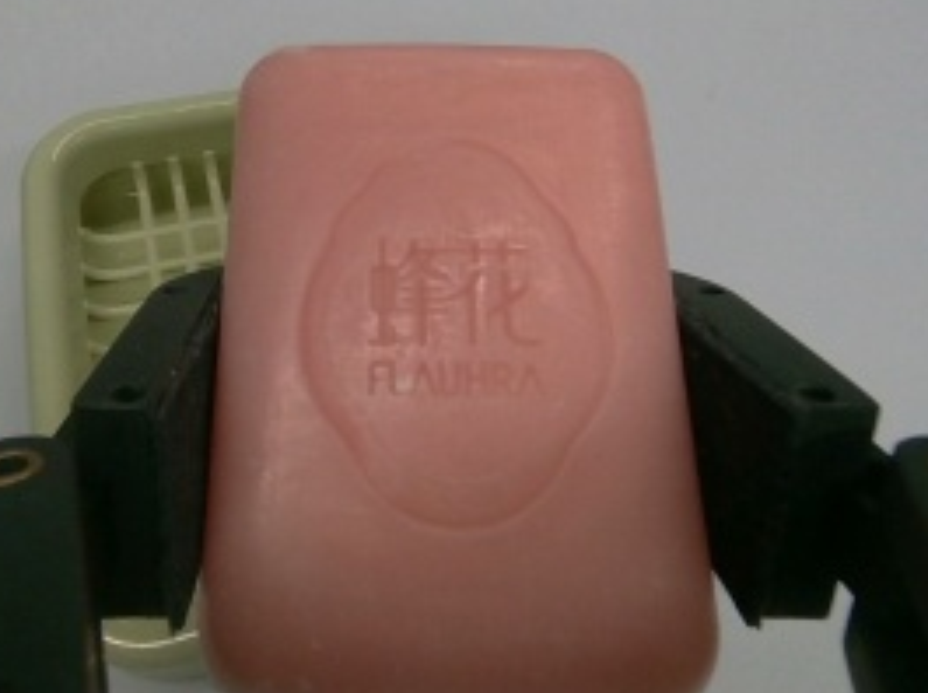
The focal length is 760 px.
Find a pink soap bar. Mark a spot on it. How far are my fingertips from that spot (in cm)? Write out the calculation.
Where the fingertips would meet: at (418, 330), depth ≈ 11.4 cm
Pink soap bar: at (453, 540), depth ≈ 7.3 cm
Ahead = object depth - fingertip depth = 7.3 - 11.4 = -4.1 cm
Right of the fingertips ≈ 0.0 cm
Down from the fingertips ≈ 1.8 cm
Straight-line distance = √(ahead² + right² + down²) = √((-4.1)² + 0.0² + 1.8²) = 4.5 cm
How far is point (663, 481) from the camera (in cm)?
7.7
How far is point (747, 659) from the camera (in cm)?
16.1
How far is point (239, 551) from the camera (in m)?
0.074
